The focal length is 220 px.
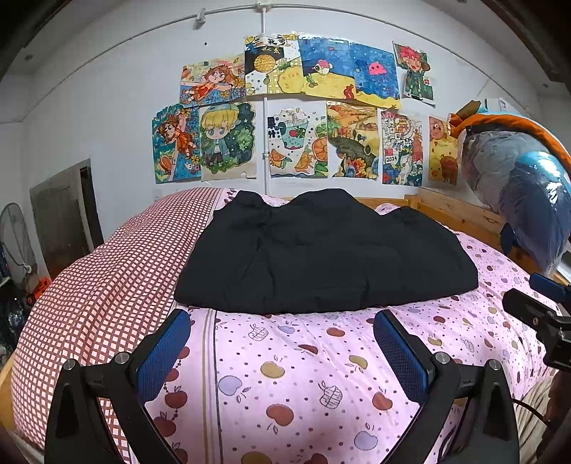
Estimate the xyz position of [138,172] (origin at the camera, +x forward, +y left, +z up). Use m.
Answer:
(0.889, 0.723, 0.379)

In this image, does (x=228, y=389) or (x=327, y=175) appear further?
(x=327, y=175)

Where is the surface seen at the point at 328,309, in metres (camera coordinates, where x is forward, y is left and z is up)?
(0.281, -0.062, -0.082)

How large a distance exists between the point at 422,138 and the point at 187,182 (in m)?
1.197

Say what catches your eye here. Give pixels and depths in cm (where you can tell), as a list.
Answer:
- black garment (321, 253): 29.4 cm
- wooden bed rail (457, 214): 66.6 cm
- red-checked cover (89, 286)
- pink fruit-print bed cover (286, 375): 16.5 cm

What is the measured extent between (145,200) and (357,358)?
3.728 ft

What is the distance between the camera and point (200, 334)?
20.2cm

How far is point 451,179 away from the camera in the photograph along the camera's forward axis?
0.950 m

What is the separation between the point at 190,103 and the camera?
2.552 feet

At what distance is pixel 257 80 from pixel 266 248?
85.5 cm

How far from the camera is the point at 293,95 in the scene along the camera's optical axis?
797mm

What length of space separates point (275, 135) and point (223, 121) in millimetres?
242

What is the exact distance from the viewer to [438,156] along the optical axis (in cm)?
90.3

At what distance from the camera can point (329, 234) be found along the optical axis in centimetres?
31.9

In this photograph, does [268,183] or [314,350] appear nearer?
[314,350]

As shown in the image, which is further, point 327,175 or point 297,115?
point 327,175

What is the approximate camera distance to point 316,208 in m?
0.382

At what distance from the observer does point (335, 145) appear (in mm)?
893
